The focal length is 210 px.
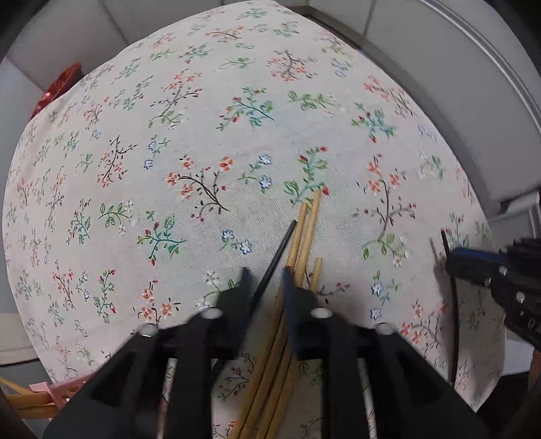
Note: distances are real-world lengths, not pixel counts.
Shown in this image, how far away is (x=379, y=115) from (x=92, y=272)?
29.5cm

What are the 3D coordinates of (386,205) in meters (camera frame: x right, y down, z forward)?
(0.087, -0.013, 0.133)

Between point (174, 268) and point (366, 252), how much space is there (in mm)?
133

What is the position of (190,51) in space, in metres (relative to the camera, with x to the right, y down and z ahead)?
(-0.092, -0.207, 0.174)

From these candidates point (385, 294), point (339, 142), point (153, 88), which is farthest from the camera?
point (153, 88)

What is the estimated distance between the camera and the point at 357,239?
0.131 m

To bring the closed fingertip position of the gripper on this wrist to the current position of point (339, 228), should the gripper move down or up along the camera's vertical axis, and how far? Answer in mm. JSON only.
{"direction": "up", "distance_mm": 31}

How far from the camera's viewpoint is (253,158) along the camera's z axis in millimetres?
146

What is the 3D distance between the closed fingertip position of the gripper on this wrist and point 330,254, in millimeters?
44

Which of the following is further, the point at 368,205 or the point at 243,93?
the point at 243,93

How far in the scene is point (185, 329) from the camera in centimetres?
6.8

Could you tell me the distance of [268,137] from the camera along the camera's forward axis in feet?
0.486

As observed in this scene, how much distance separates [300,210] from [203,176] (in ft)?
0.242

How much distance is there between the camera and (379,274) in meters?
0.124

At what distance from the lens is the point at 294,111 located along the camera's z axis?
0.151 meters

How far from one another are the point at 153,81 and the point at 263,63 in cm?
12.4

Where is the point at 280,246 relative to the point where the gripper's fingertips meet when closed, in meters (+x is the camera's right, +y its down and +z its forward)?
(0.009, -0.020, 0.004)

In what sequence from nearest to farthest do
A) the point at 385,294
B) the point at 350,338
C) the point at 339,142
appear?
the point at 350,338 < the point at 385,294 < the point at 339,142

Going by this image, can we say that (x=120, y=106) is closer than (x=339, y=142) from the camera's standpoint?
No

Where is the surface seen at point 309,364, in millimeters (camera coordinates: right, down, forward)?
(29, 97, 117)

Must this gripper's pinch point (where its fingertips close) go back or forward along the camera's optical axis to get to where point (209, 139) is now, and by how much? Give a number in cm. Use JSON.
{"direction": "forward", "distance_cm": 2.0}

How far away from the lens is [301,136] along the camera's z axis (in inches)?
5.78

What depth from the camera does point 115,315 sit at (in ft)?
0.428

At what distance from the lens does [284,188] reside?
0.462 ft

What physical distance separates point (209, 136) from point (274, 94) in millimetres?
68

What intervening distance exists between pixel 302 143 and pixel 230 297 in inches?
4.63

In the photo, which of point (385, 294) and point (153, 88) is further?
point (153, 88)
